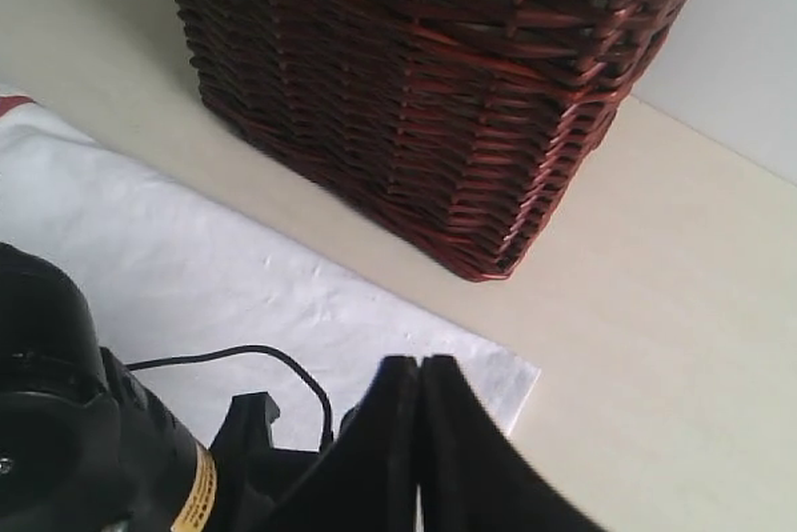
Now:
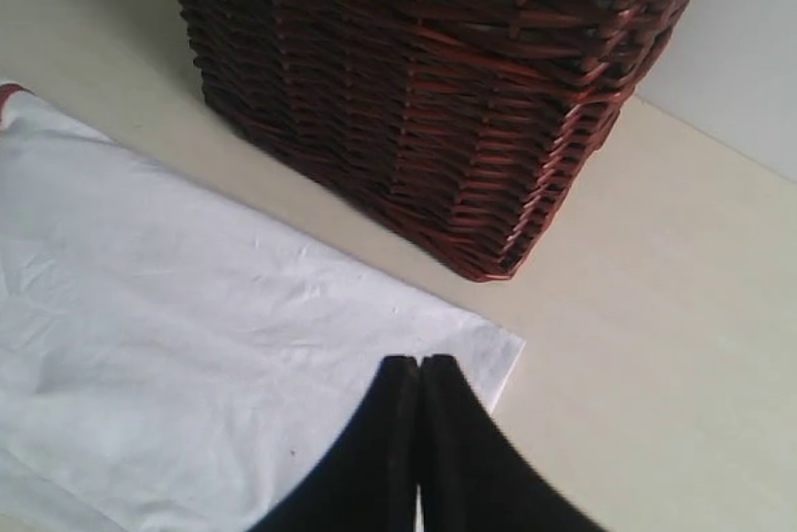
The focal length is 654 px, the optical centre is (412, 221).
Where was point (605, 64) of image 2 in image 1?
[602, 64]
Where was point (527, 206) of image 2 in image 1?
[523, 205]
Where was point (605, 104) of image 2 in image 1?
[602, 104]
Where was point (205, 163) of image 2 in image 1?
[203, 163]
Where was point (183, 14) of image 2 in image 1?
[180, 13]
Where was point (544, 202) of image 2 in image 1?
[540, 201]
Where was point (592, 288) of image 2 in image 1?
[589, 288]
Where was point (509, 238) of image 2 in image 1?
[506, 237]
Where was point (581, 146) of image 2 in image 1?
[577, 145]
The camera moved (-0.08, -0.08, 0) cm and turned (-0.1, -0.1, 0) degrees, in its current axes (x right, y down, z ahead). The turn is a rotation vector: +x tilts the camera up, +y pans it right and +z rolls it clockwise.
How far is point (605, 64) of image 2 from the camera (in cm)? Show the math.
In image 1: (602, 64)
Lens distortion: small
Corrected for the turn = (602, 64) rotated by (0.1, 0.1, 0) degrees = (603, 63)
Disparity in x = 603 − 605 = -2 px, too small to triangulate
Depth by eye ≈ 28.8 cm
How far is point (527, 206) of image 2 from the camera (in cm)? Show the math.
In image 1: (523, 205)
Lens distortion: small
Corrected for the turn = (523, 205) rotated by (0.1, 0.1, 0) degrees = (524, 204)
Disparity in x = 524 − 527 = -3 px, too small to triangulate
Depth by eye ≈ 38.3 cm
